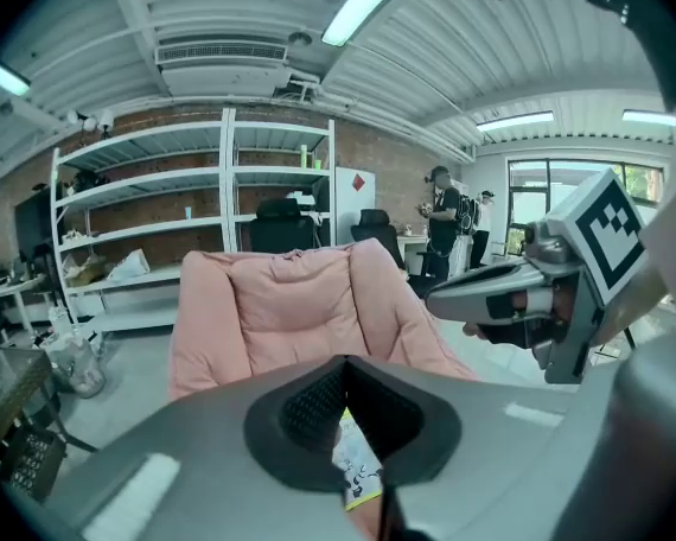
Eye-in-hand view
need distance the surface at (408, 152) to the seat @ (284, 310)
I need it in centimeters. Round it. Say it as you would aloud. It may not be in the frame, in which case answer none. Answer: three hundred sixty-five centimetres
